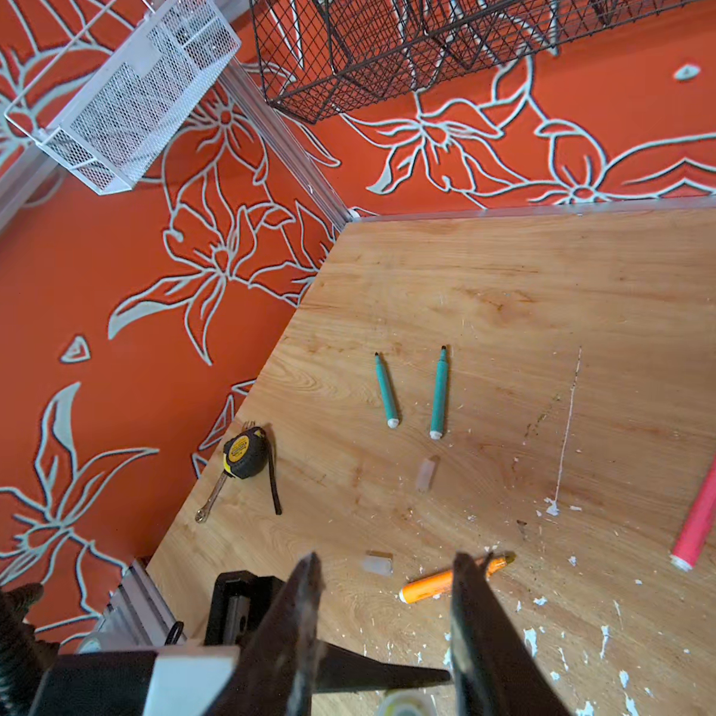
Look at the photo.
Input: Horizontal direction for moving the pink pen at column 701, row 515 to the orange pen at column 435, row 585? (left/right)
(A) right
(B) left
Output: B
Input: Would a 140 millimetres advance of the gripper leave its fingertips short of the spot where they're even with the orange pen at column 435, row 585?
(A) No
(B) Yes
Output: B
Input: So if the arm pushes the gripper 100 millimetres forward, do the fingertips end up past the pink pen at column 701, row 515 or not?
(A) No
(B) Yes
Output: A
